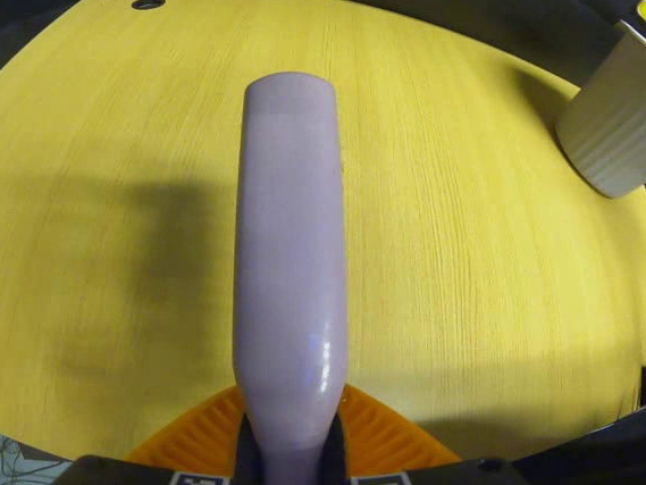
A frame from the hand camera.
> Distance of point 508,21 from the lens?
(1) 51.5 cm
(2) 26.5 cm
1
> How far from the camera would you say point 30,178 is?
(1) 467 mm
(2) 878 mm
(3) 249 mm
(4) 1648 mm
3
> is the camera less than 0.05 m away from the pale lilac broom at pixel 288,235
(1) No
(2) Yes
1
